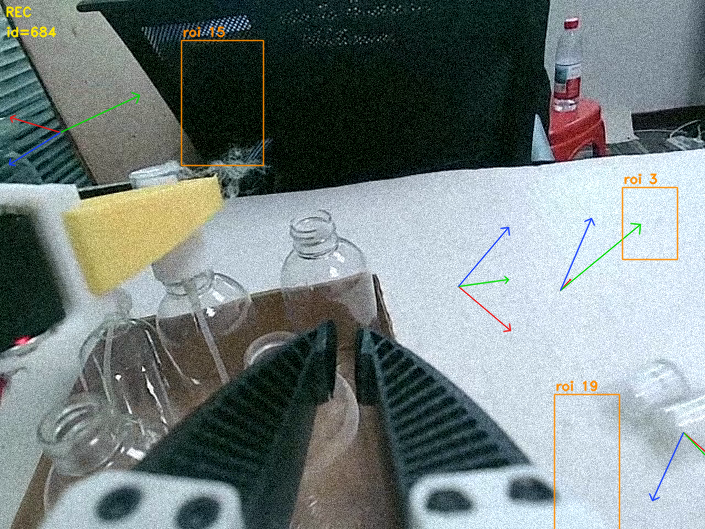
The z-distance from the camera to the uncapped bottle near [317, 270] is 8.7 inches.
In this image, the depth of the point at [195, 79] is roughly 24.0 inches.
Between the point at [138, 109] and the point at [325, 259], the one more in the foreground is the point at [325, 259].
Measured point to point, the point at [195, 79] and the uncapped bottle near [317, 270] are 19.2 inches apart.
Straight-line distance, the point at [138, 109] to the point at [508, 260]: 60.5 inches.
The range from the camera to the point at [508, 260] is 14.7 inches.
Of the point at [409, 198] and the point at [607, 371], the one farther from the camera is the point at [409, 198].
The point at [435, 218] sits 17.1 inches from the camera.
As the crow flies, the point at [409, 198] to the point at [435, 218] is 1.8 inches.
